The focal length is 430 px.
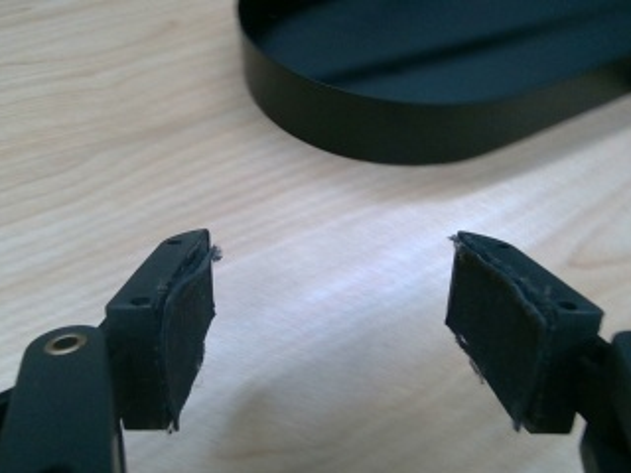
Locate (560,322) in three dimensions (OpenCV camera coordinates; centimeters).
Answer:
(3.8, 1.3, 6.9)

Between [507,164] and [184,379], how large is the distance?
0.15 meters

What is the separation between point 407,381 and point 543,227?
0.08 metres

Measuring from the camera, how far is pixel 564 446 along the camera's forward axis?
0.11 m

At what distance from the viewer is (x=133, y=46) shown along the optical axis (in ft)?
0.74

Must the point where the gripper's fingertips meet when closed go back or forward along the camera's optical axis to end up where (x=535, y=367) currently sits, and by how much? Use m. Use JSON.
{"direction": "back", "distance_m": 0.042}

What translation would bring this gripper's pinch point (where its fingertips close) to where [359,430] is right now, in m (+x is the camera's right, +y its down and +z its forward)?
(0.009, 0.045, 0.002)

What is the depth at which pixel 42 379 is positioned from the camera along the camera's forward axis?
5.7 cm

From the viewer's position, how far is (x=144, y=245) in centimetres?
15.0

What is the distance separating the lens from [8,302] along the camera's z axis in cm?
13.4

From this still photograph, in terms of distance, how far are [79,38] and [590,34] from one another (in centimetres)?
27.9

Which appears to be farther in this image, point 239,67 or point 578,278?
point 239,67

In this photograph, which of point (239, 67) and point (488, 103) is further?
point (239, 67)

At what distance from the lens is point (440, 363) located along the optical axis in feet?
0.42

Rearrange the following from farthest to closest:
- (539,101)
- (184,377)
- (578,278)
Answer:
(539,101)
(578,278)
(184,377)

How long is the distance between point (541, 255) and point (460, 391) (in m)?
0.06

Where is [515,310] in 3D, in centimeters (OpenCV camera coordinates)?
(3.5, 1.3, 7.8)

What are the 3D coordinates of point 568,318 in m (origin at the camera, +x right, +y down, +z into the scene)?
(0.039, 0.013, 0.068)

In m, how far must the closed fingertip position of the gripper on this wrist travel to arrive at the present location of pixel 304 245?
0.04

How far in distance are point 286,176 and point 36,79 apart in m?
0.14

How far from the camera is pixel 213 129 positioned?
18.7 cm

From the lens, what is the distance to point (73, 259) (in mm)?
145

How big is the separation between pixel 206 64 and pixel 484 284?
0.19 m

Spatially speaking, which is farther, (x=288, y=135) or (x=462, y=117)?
(x=288, y=135)

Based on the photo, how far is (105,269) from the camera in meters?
0.14

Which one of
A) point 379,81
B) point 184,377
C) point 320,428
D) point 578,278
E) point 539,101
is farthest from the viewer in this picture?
point 379,81

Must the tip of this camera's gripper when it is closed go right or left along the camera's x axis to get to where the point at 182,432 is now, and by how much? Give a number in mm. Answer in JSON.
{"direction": "left", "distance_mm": 39}
